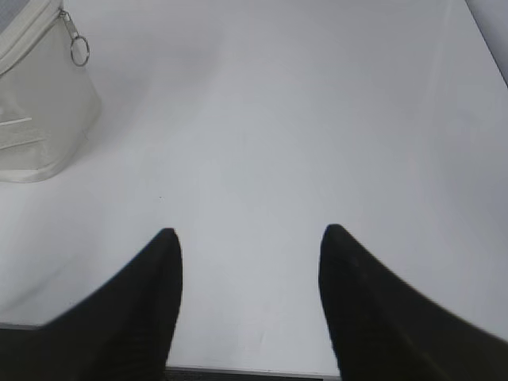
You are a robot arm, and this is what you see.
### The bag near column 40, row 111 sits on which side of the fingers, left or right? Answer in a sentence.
Aligning the TCP with the bag near column 40, row 111 requires a shift to the left.

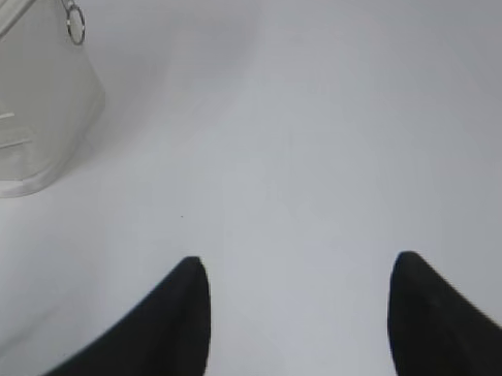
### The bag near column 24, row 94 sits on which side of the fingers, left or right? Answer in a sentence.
Aligning the TCP with the bag near column 24, row 94 requires a shift to the left.

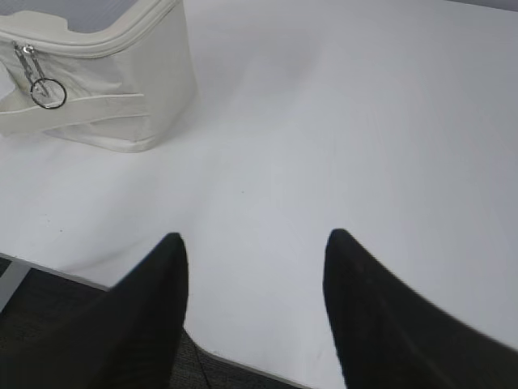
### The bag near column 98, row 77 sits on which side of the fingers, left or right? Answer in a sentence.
Aligning the TCP with the bag near column 98, row 77 requires a shift to the left.

